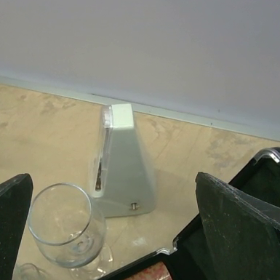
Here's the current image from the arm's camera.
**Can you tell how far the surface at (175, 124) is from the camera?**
22.4 in.

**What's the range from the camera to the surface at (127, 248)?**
17.0 in.

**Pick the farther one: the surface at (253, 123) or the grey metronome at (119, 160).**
The surface at (253, 123).

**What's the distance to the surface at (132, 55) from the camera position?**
21.1 in.

